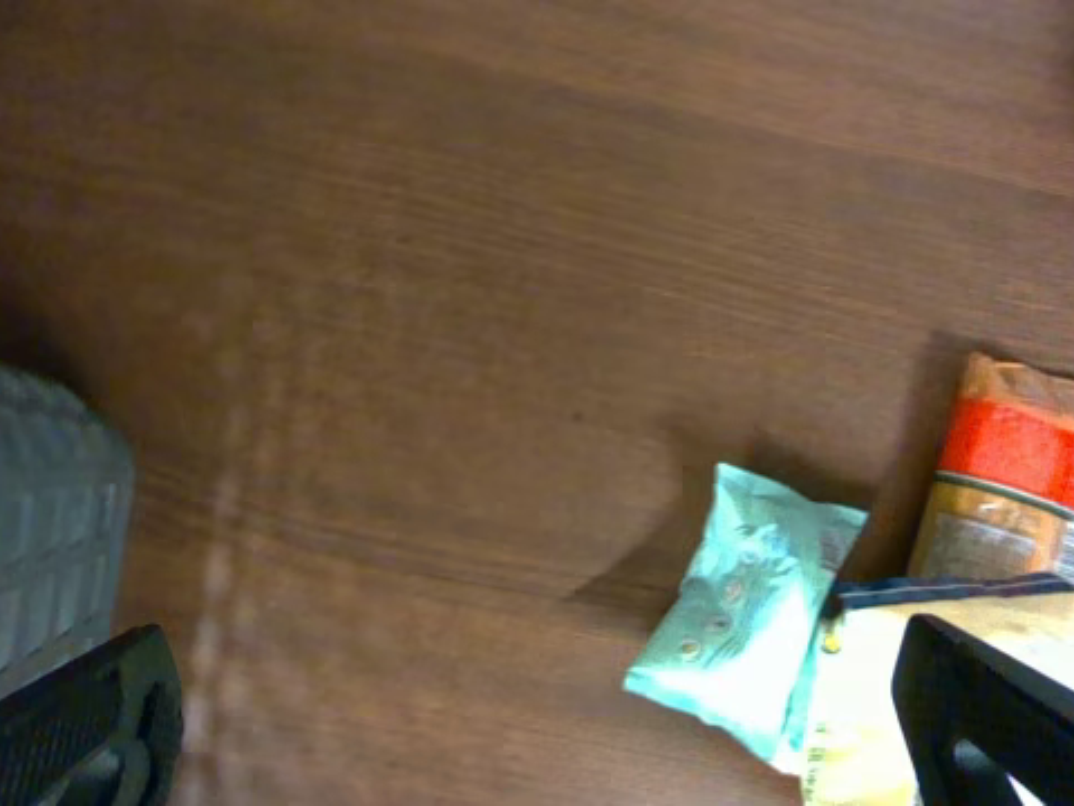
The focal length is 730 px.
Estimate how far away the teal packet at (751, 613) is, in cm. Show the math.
Real span ≈ 11.5 cm
Opposite edges: (713, 723), (794, 493)
Span in pixels = √((794 - 713)² + (723 - 493)²) = 244 px
Depth = focal length · real span / span in pixels = 730 · 11.5 / 244 = 34.4 cm
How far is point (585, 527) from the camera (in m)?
0.38
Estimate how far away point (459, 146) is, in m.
0.38
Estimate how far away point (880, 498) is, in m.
0.39
